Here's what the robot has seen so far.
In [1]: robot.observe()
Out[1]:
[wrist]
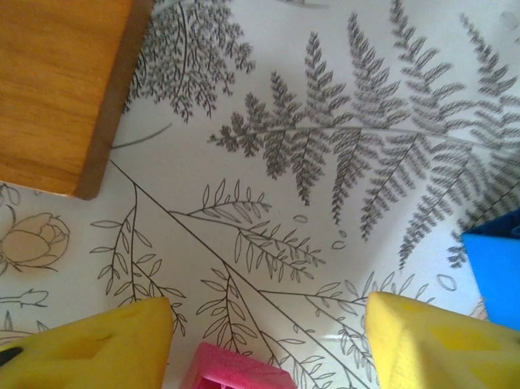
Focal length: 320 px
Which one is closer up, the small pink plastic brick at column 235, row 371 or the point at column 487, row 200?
Measured from the camera, the closer of the small pink plastic brick at column 235, row 371 and the point at column 487, row 200 is the small pink plastic brick at column 235, row 371.
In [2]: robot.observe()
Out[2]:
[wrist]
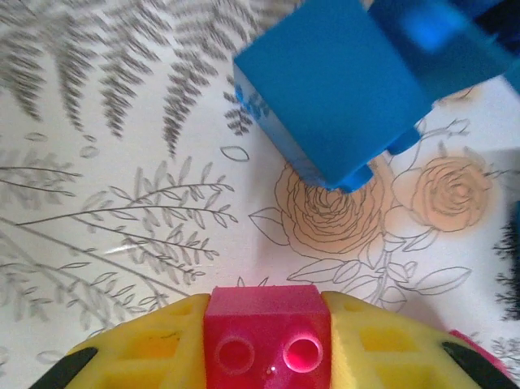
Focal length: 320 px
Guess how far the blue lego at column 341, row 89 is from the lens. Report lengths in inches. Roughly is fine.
The blue lego at column 341, row 89 sits 3 inches from the camera.
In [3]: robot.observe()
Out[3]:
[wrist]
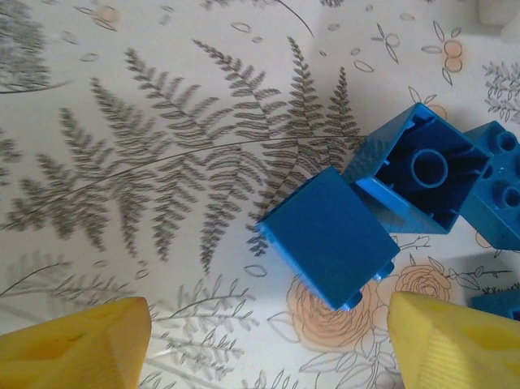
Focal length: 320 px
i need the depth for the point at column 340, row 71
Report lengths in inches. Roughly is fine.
The point at column 340, row 71 sits 6 inches from the camera.
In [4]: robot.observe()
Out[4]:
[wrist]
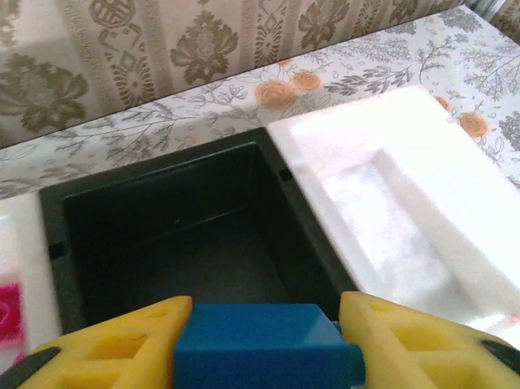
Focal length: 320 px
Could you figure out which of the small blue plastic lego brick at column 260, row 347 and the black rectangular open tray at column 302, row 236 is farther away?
Between the small blue plastic lego brick at column 260, row 347 and the black rectangular open tray at column 302, row 236, the more distant from the lens is the black rectangular open tray.
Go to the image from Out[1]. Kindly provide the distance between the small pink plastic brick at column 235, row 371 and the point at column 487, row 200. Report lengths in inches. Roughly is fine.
The actual distance between the small pink plastic brick at column 235, row 371 and the point at column 487, row 200 is close to 4 inches.
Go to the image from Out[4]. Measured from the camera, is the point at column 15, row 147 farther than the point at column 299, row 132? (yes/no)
yes
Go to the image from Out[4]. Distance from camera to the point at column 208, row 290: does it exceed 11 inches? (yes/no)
no
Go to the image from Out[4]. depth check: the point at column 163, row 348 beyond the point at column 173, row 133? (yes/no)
no
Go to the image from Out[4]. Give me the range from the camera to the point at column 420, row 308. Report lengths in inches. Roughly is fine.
The point at column 420, row 308 sits 9 inches from the camera.
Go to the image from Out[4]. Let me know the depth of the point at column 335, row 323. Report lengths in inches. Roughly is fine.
Seen from the camera, the point at column 335, row 323 lies at a depth of 4 inches.
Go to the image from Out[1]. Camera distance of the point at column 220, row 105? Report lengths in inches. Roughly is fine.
The camera is separated from the point at column 220, row 105 by 4 inches.
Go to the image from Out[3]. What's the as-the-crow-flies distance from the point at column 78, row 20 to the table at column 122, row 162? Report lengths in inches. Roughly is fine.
The straight-line distance between the point at column 78, row 20 and the table at column 122, row 162 is 3 inches.
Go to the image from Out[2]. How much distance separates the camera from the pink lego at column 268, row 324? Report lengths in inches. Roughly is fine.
The camera sees the pink lego at column 268, row 324 at a depth of 3 inches.
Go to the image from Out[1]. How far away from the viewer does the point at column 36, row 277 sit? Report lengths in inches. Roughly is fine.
The camera is separated from the point at column 36, row 277 by 4 inches.
